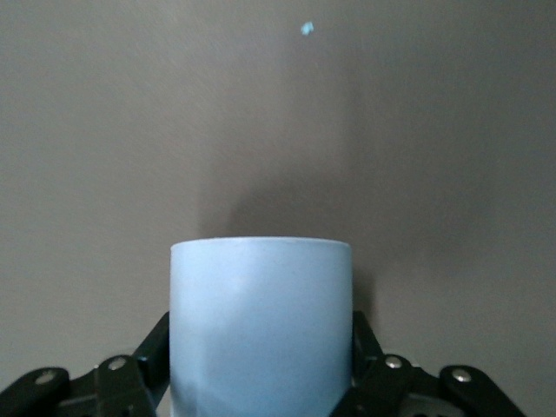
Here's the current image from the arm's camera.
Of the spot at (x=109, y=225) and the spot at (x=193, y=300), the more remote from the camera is the spot at (x=109, y=225).
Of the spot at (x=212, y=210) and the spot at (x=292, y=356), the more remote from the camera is the spot at (x=212, y=210).
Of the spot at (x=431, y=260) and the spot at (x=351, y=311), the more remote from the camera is the spot at (x=431, y=260).
